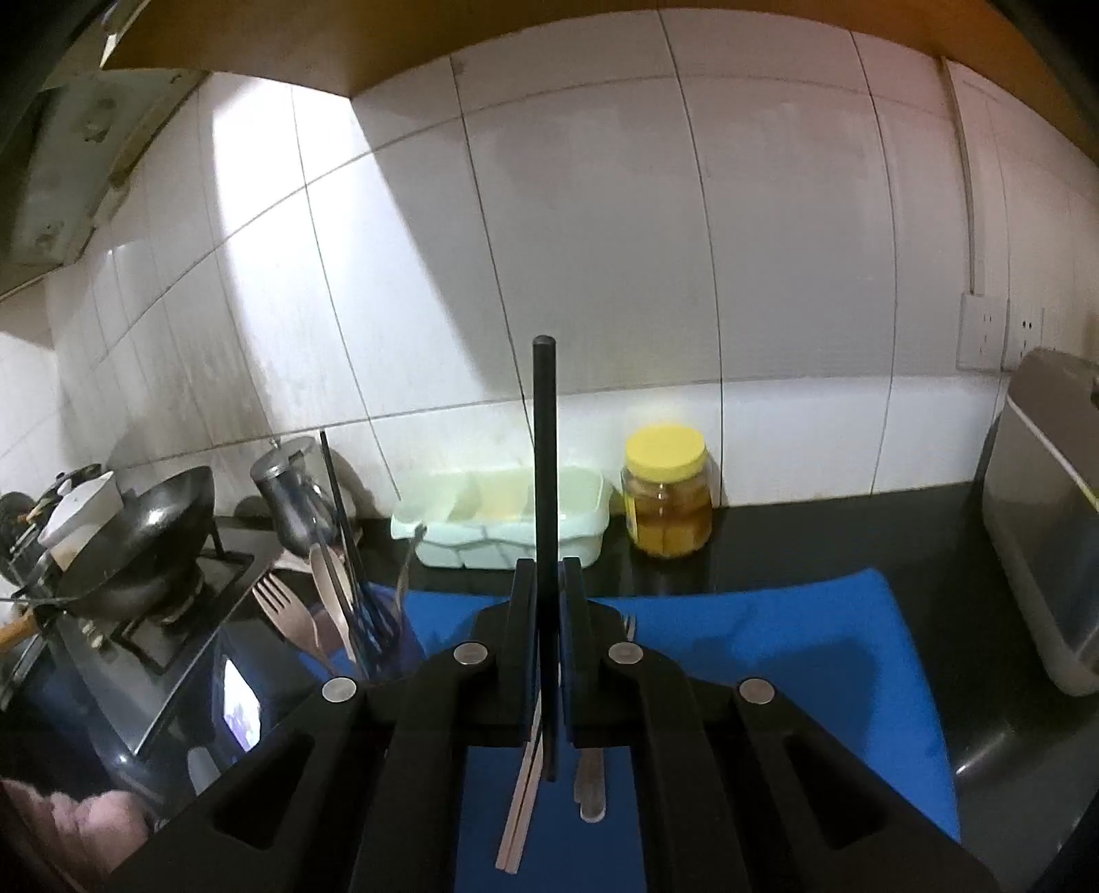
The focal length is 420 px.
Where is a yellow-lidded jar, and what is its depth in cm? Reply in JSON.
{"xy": [667, 492], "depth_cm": 36.0}
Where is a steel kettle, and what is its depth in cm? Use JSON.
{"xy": [292, 499], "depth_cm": 43.2}
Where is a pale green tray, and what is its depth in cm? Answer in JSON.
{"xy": [502, 523], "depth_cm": 39.1}
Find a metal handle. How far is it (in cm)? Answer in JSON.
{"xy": [591, 790], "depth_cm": 21.4}
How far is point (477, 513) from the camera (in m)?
0.412
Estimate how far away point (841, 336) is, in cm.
32.7
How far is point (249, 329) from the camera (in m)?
0.444
